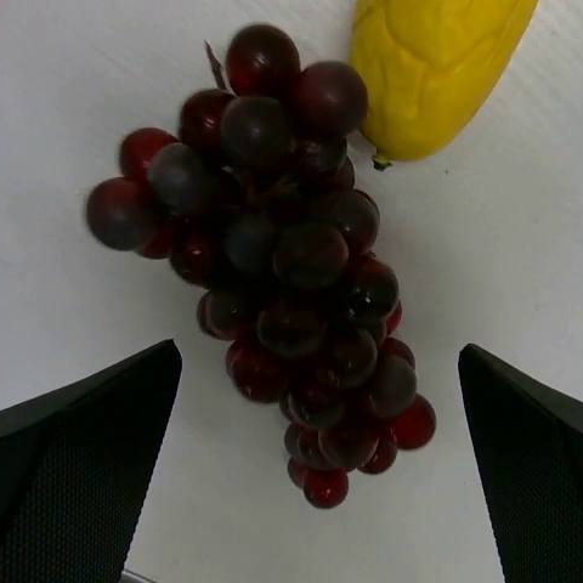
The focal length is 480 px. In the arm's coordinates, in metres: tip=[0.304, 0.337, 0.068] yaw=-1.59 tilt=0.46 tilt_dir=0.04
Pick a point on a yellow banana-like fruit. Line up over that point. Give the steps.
Yellow banana-like fruit: pixel (430, 60)
Going straight down, the gripper lands at: (317, 351)
Gap right in the image ≈ 0.028 m
Gap up in the image ≈ 0.083 m
Image right, in the arm's axes = (cos(yaw), sin(yaw)) = (cos(-1.59), sin(-1.59)) = (-0.019, -1.000)
Image up, in the arm's axes = (-sin(yaw), cos(yaw)) = (1.000, -0.019)
Move = gap right × image right + gap up × image up = 0.028 × (-0.019, -1.000) + 0.083 × (1.000, -0.019) = (0.082, -0.030) m
Goal = tip + move = (0.304, 0.337) + (0.082, -0.030) = (0.386, 0.307) m
Distance to move = √(0.082² + (-0.030)²) = 0.087 m
Lined up before the move (within 0.02 m)? 0.087 ≥ 0.02, so no
